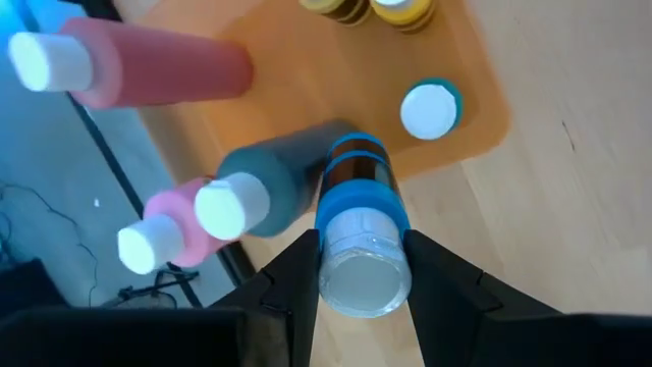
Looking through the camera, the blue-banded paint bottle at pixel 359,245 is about 9.0cm away.
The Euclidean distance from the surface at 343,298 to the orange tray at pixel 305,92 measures 22.6cm.
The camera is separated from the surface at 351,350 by 35.5cm.
